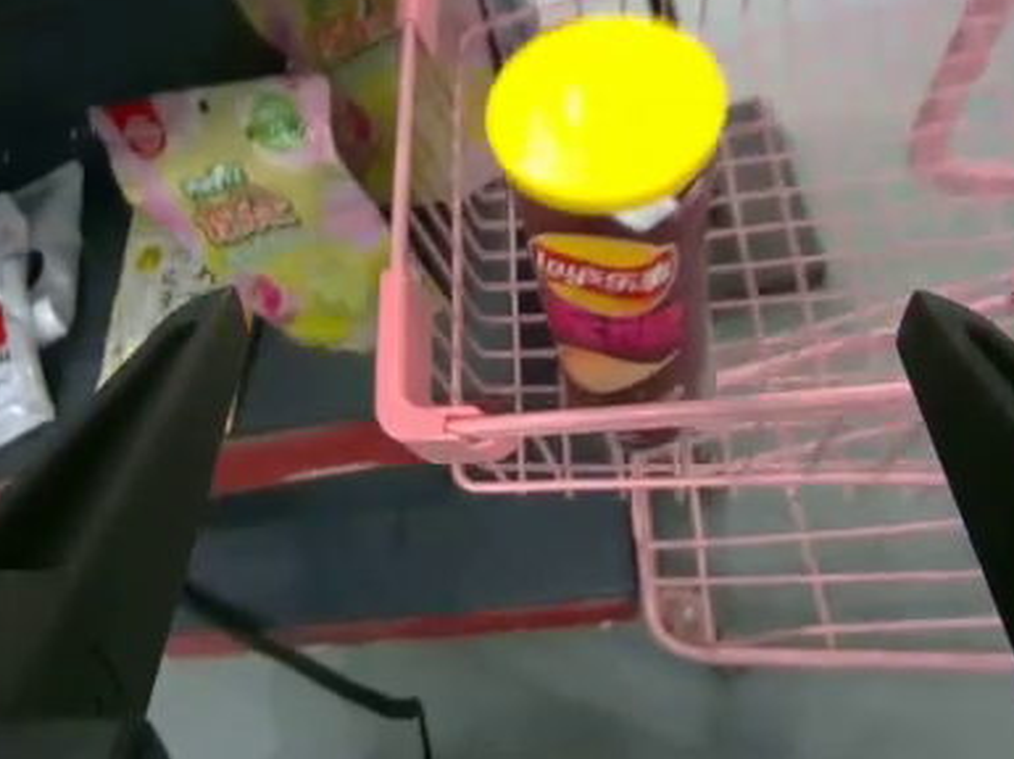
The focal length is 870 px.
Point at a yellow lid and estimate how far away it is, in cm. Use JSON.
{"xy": [607, 98], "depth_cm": 25.3}
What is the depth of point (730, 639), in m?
0.915
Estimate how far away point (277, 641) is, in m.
1.025
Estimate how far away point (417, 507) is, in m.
0.994
